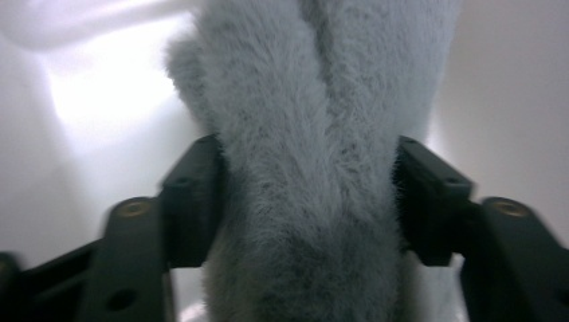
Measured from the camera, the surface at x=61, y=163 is 13.1 cm away.
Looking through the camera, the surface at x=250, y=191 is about 8.5 cm away.
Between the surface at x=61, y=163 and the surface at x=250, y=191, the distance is 10.3 cm.
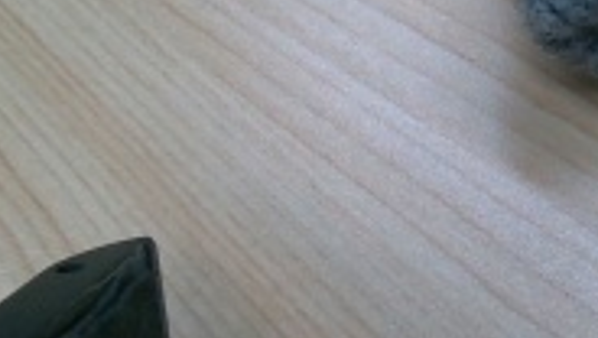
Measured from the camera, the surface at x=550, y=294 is 9.6 cm away.
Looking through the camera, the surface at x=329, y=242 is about 10.7 cm away.
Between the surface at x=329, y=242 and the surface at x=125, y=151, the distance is 3.7 cm.
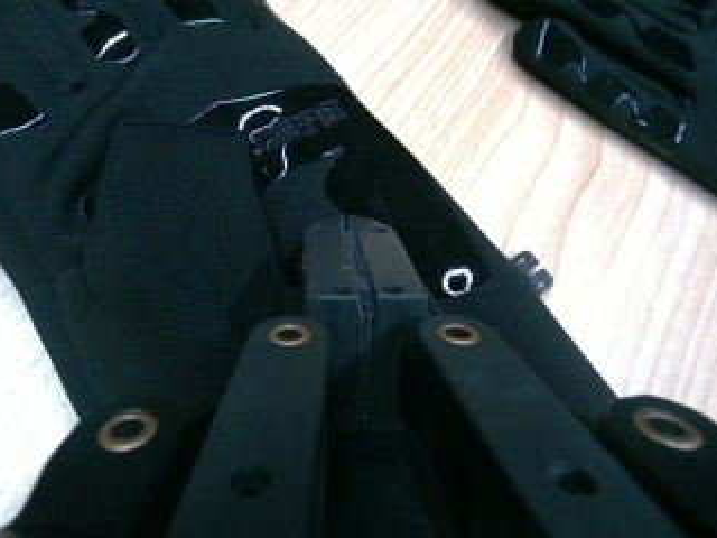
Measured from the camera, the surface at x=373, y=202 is 10.6 cm away.
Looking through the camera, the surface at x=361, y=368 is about 8.4 cm away.
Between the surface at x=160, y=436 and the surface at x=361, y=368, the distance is 3.7 cm.
